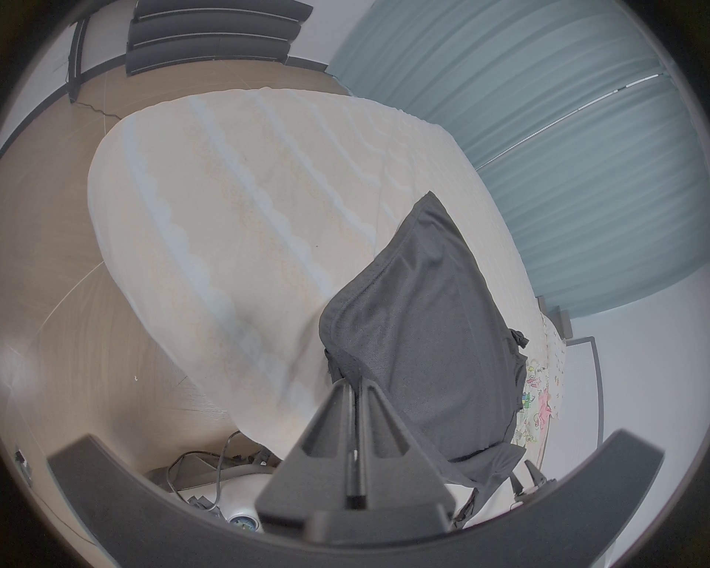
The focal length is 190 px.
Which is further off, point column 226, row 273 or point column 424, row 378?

point column 424, row 378

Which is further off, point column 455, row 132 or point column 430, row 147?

point column 455, row 132

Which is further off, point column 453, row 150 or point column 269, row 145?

point column 453, row 150

